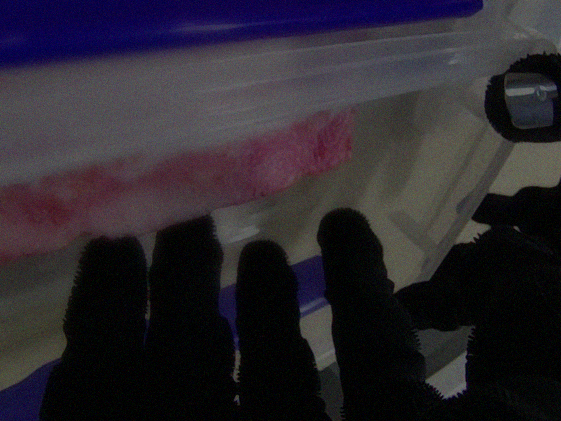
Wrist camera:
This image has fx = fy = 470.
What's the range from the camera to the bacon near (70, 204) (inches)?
4.7

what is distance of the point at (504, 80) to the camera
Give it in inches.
4.3

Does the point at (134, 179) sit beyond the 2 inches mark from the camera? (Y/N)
Y

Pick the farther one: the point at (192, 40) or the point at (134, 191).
point at (134, 191)

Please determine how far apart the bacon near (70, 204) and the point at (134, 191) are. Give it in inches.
0.6

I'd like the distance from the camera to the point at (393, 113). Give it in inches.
8.9

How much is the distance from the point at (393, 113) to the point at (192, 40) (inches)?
6.1

